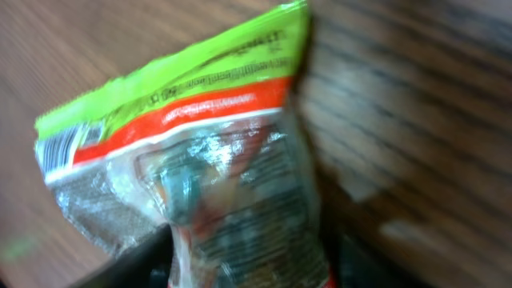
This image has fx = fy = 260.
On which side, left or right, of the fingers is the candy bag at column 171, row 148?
To line up with the candy bag at column 171, row 148, the gripper must shift left.
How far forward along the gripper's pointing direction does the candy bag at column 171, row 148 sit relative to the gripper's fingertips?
The approach-axis offset between the TCP and the candy bag at column 171, row 148 is 0.5 cm.
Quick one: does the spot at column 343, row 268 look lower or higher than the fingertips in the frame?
In the frame, the spot at column 343, row 268 appears lower than the fingertips.
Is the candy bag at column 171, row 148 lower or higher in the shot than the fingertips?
The candy bag at column 171, row 148 is higher in the shot.
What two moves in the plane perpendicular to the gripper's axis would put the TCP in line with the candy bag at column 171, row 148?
The alignment correction needed for the candy bag at column 171, row 148 in the gripper's own frame is 2.7 cm to the left and 3.4 cm up.
